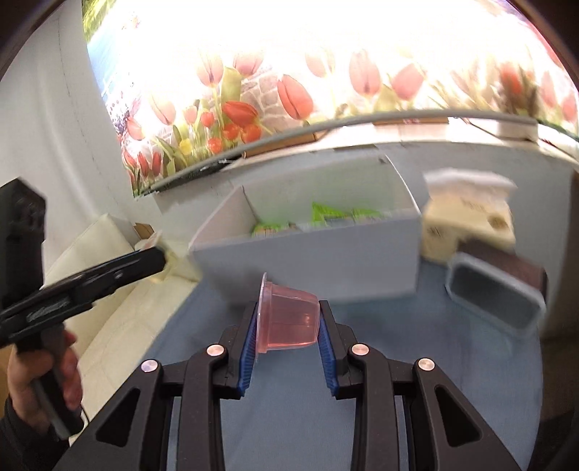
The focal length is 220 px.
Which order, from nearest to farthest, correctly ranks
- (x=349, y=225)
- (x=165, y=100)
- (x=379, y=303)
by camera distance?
(x=349, y=225), (x=379, y=303), (x=165, y=100)

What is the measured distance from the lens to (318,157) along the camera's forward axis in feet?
1.473

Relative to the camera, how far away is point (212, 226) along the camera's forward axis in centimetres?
34.0

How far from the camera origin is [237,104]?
0.404 m

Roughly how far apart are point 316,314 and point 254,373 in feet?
0.615

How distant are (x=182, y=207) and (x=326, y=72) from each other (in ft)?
2.270

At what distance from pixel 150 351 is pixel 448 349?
439 millimetres

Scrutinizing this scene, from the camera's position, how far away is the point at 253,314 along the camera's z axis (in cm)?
10.2

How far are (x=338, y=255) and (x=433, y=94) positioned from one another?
0.357 meters

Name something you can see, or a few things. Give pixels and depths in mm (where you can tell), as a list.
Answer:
- grey lidded container (496, 301)
- pink jelly cup (288, 321): 98 mm
- white box (311, 261): 247 mm
- cream carton (467, 221): 203 mm

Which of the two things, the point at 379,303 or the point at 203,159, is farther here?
the point at 203,159

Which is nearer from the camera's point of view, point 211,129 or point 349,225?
point 349,225

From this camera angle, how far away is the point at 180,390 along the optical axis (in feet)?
0.201

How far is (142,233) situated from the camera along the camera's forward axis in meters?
1.155

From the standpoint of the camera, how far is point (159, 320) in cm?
76.6

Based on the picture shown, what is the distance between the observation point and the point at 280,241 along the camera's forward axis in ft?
0.779

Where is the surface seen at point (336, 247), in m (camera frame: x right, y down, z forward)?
(0.054, -0.003, 0.228)

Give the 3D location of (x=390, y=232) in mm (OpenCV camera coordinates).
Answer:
(104, -18, 202)
